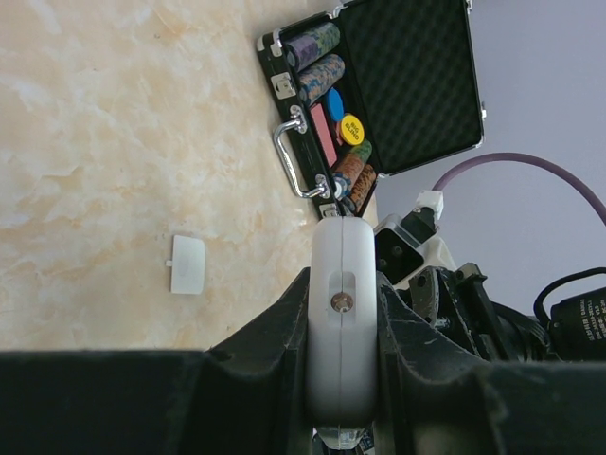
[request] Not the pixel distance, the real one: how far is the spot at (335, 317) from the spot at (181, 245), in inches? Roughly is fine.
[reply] 11 in
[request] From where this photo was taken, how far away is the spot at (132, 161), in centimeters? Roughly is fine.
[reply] 33 cm
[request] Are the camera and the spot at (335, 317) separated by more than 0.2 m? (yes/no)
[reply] no
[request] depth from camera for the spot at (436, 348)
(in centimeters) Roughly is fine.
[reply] 8 cm
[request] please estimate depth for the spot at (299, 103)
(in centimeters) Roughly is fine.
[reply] 51 cm
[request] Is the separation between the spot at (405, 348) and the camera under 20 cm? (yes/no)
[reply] yes
